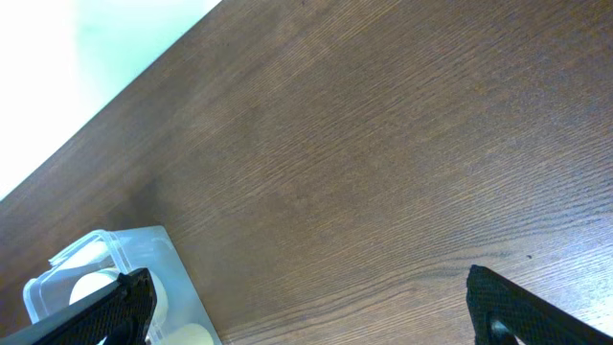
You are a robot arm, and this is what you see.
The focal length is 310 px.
- Which is at less depth: the spot at <265, 279> or the spot at <550, 218>?
- The spot at <550, 218>
- Length of the straight line joining the spot at <423, 210> and the spot at <496, 242>, in centimetres?
- 7.3 cm
- Say the depth of the spot at <494, 222>. Give it in centimetres.
- 29.9 cm
